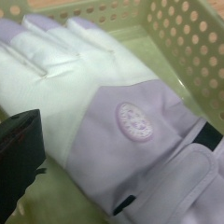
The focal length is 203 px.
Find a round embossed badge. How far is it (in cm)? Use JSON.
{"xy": [134, 121], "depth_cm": 13.4}
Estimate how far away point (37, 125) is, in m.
0.079
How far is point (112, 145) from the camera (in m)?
0.123
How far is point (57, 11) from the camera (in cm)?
21.0
